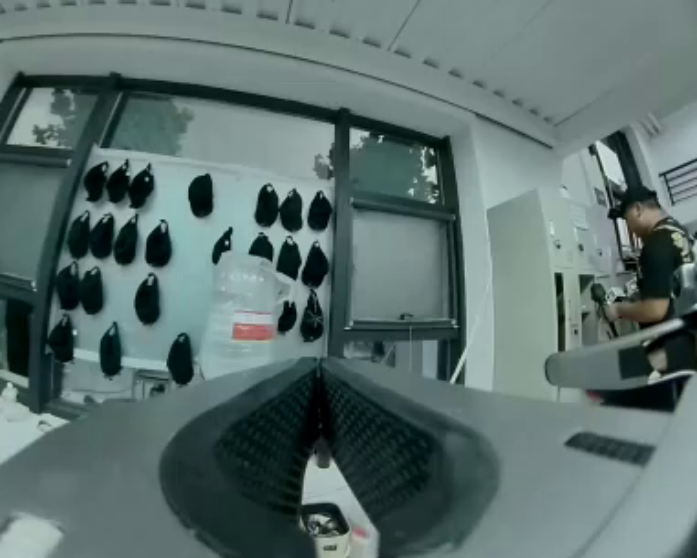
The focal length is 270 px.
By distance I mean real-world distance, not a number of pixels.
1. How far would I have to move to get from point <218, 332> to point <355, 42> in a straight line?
I get 189.6cm.
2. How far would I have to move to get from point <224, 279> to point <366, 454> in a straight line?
I get 93.1cm.
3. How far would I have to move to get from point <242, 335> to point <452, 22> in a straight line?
I get 207.3cm.
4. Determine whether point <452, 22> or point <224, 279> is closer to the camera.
Point <224, 279> is nearer the lens.
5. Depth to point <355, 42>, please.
Looks like 142.2cm.
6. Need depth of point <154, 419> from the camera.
The depth is 6.5cm.
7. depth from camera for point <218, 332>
Close to 88.1cm.
